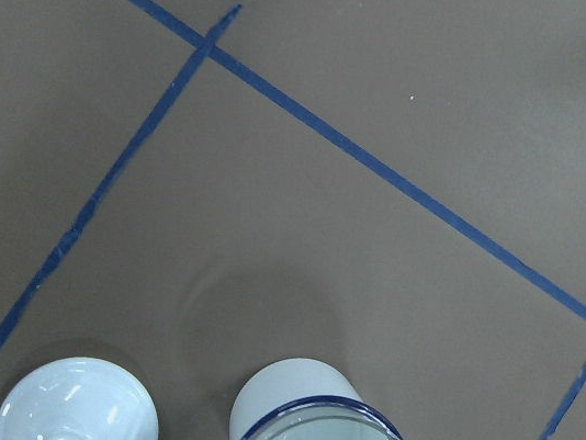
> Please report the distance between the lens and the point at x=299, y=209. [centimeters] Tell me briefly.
Around 38 centimetres.
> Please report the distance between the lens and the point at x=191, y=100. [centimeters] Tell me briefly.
Around 37 centimetres.
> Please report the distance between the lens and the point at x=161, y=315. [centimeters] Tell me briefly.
Around 37 centimetres.
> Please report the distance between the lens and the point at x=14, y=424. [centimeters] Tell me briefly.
Around 34 centimetres.
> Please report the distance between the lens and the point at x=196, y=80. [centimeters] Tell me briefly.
Around 37 centimetres.
